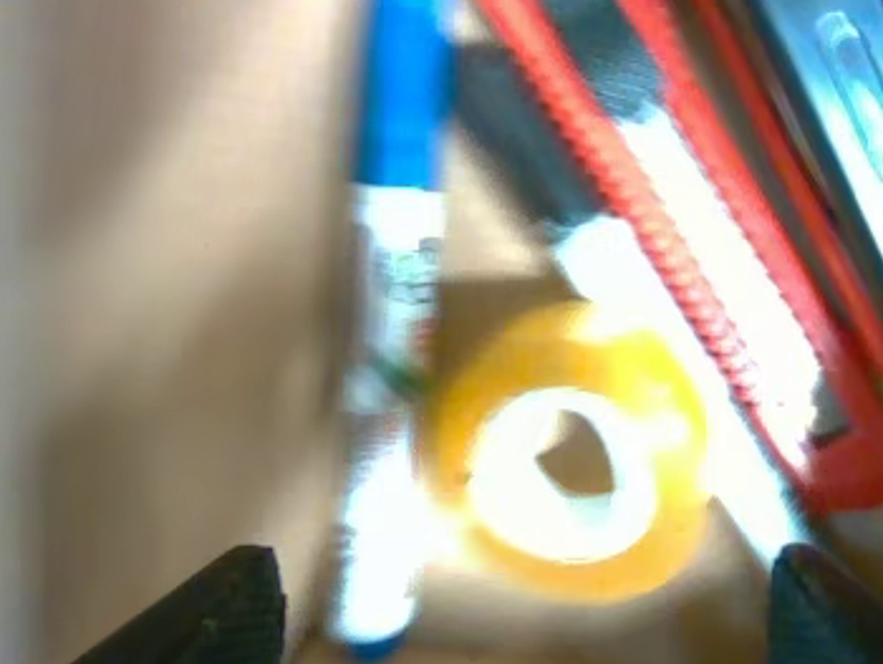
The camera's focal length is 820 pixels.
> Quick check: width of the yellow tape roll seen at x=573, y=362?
5.7cm
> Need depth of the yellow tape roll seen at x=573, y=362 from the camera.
16.0cm
